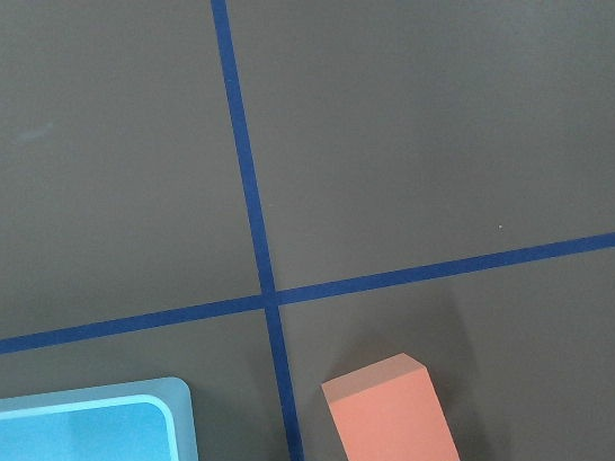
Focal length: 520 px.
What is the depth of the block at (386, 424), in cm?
31.2
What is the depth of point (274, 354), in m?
0.371
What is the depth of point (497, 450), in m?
0.373
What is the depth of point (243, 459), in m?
0.370
